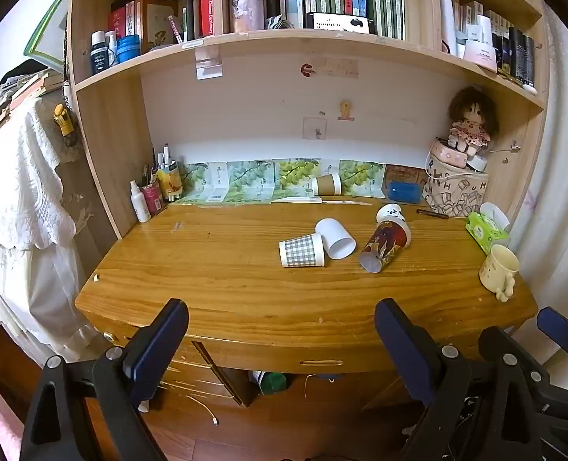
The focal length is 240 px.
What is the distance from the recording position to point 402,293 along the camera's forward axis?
0.439 m

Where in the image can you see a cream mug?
[498,268]

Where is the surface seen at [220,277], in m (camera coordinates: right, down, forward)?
(-0.132, 0.097, 0.491)

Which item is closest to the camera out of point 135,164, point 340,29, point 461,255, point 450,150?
point 340,29

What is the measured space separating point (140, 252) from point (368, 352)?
57.4 cm

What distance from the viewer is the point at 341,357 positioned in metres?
0.391

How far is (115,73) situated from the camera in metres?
0.333

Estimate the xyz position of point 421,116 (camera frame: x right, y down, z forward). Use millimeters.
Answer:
(435, -360, 619)

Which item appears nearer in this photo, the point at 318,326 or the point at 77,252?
the point at 318,326

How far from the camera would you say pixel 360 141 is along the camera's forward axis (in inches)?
27.38

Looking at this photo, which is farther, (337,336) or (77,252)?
(77,252)

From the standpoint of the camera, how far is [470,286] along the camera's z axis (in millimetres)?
431

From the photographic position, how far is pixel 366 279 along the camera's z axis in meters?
0.475

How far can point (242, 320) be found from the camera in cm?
40.4

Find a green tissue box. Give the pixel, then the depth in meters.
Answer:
(486,233), 0.500 meters

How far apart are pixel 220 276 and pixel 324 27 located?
1.860 feet

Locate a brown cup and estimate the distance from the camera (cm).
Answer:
(326,184), 72.1 cm

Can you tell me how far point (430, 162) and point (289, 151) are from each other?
1.529 feet

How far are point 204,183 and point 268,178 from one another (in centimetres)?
22.9

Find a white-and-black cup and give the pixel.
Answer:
[390, 213]

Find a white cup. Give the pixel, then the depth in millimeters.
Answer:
(335,239), 501 millimeters

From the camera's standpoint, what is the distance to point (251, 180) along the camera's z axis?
2.621ft

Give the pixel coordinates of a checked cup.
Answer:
[303,250]
